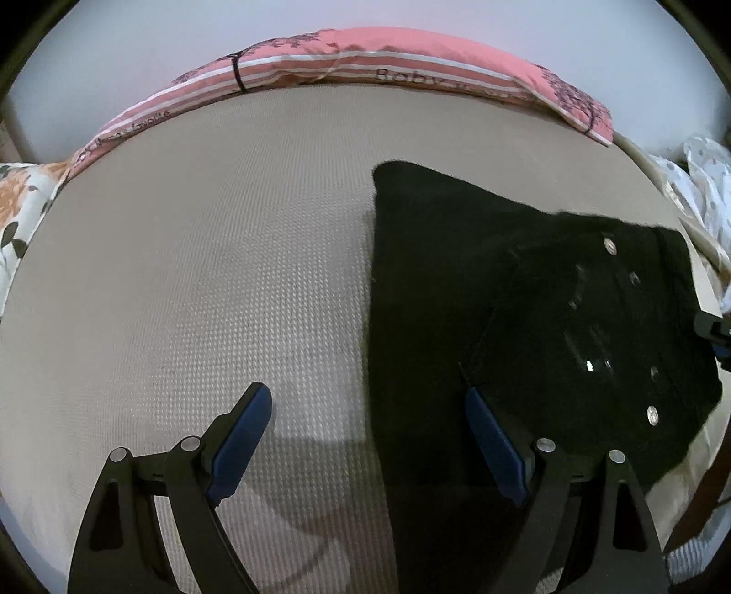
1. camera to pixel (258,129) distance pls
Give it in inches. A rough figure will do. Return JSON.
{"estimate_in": 9}
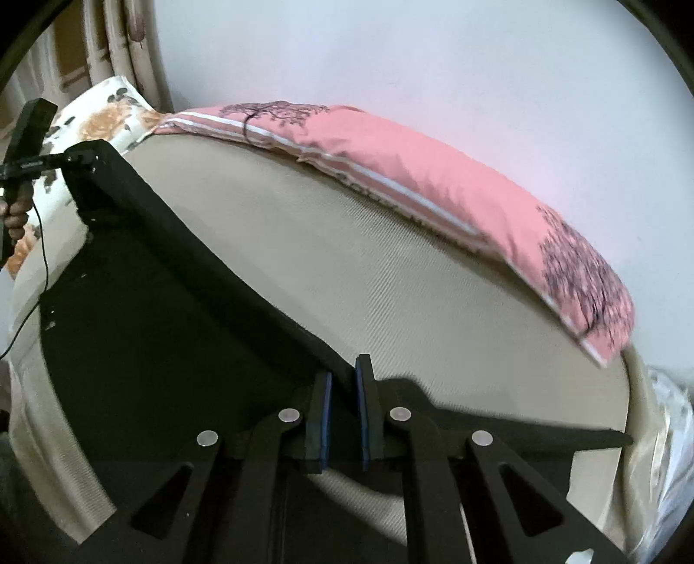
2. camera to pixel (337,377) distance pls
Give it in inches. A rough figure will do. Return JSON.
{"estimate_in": 5}
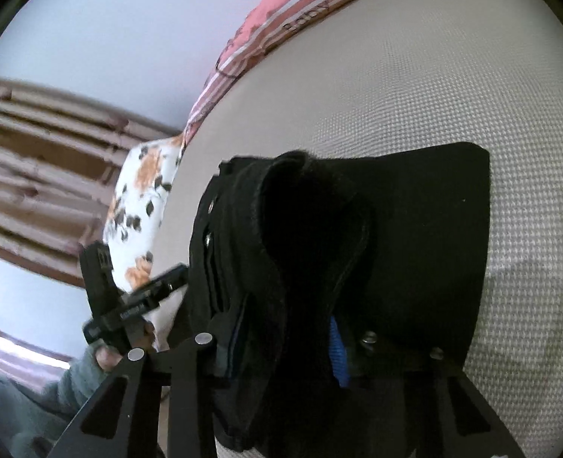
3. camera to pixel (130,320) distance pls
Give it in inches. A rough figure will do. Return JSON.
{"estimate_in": 8}
